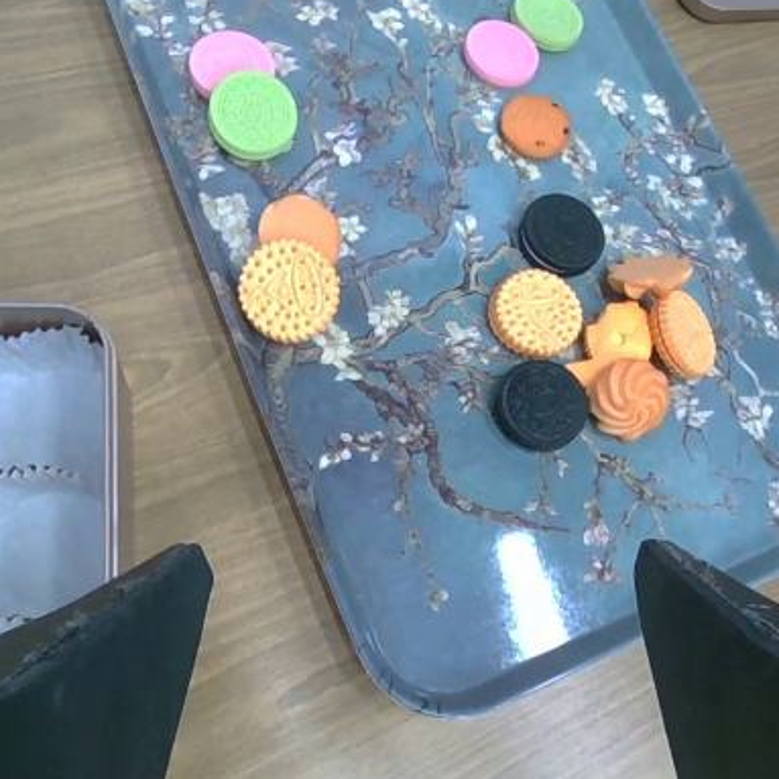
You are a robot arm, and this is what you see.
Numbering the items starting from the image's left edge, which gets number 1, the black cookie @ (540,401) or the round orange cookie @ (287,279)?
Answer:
the round orange cookie
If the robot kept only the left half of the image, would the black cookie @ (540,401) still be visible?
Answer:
no
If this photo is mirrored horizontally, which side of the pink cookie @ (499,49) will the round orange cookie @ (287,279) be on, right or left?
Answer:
right
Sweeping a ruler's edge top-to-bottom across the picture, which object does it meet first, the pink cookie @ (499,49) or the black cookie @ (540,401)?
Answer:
the pink cookie
